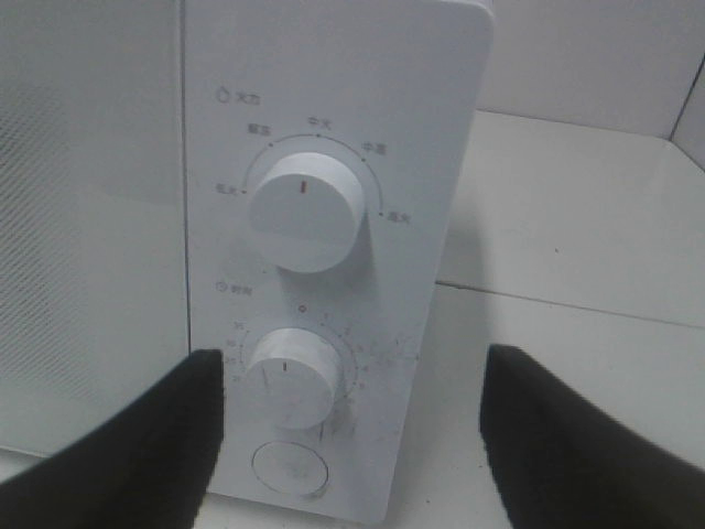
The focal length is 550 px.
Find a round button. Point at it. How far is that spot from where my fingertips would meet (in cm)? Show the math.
Where the fingertips would meet: pixel (353, 387), depth ≈ 12.0 cm
Round button: pixel (289, 468), depth ≈ 25.4 cm
Ahead = object depth - fingertip depth = 25.4 - 12.0 = 13.4 cm
Right of the fingertips ≈ -2.9 cm
Down from the fingertips ≈ 7.2 cm
Total distance = √(ahead² + right² + down²) = √(13.4² + (-2.9)² + 7.2²) = 15.5 cm
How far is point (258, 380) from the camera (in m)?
0.208
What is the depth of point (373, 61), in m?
0.164
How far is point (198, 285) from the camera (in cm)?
21.3
